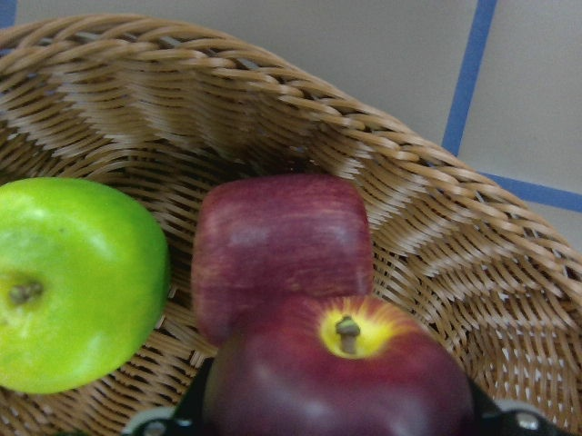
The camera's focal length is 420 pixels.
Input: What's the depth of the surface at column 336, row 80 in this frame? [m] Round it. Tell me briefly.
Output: 0.22 m from the camera.
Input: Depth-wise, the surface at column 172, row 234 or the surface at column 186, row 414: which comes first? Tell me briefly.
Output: I'd say the surface at column 186, row 414.
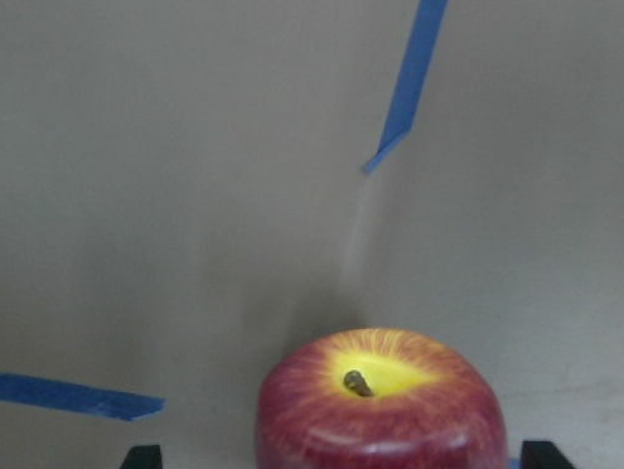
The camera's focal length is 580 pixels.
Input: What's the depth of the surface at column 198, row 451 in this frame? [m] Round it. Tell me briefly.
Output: 0.21 m from the camera.
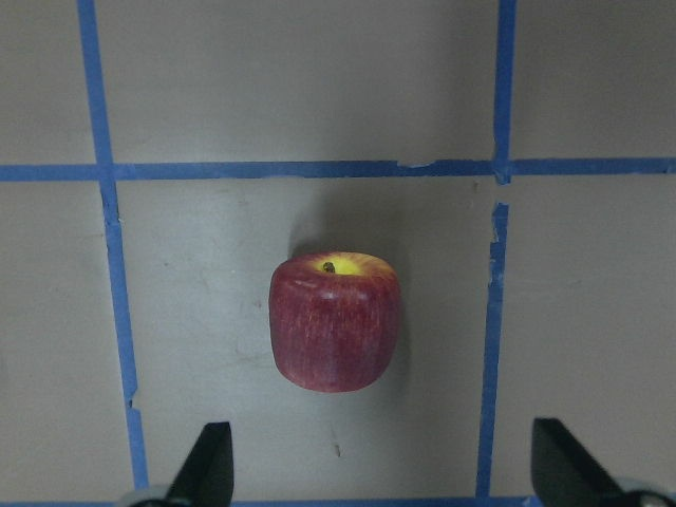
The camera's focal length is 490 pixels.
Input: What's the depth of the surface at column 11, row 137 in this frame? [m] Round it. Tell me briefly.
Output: 0.29 m from the camera.
